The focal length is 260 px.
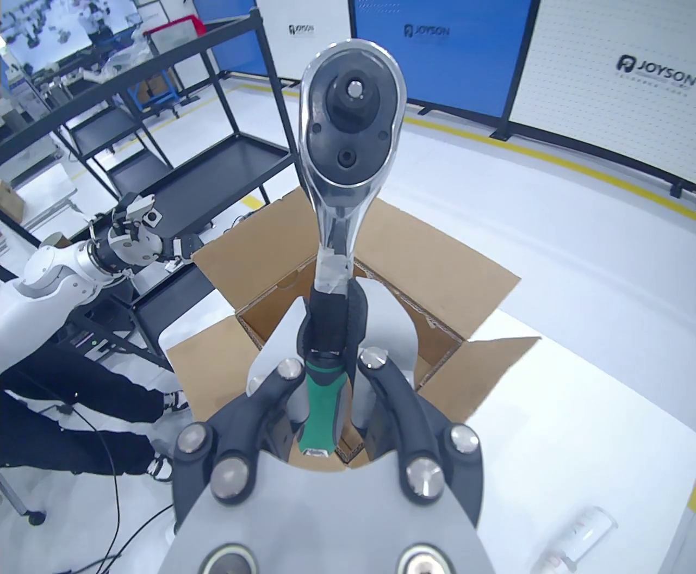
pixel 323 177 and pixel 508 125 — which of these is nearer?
pixel 323 177

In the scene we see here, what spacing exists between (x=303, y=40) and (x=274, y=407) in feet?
11.246

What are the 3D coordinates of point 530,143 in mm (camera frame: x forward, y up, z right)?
(1879, 1047, 1442)

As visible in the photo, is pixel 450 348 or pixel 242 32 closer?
pixel 450 348

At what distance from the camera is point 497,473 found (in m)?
0.397

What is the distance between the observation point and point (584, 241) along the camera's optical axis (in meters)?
1.324

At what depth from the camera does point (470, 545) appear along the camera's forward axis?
0.147 feet

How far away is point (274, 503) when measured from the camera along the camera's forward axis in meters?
0.052

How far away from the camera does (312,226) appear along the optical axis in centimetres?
49.7

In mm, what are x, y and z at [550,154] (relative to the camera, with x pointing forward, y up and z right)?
(1772, 911, 1504)

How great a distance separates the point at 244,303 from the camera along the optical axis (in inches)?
18.33

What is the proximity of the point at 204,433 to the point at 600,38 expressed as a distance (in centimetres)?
238.1

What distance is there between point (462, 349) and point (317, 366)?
304 millimetres

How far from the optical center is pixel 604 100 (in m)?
1.427

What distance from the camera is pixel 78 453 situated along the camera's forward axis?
67.7 centimetres

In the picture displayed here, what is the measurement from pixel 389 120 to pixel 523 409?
539mm

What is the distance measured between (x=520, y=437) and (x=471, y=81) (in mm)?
2329

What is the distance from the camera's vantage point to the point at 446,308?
387 mm

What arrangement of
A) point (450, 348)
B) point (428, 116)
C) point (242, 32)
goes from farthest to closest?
point (428, 116) > point (242, 32) > point (450, 348)

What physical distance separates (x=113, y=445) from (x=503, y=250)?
5.995ft

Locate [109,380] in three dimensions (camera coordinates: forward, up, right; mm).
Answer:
(875, -338, -793)

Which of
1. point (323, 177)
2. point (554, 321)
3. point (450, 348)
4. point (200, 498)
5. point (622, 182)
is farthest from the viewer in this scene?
point (622, 182)

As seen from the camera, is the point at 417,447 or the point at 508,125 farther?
the point at 508,125
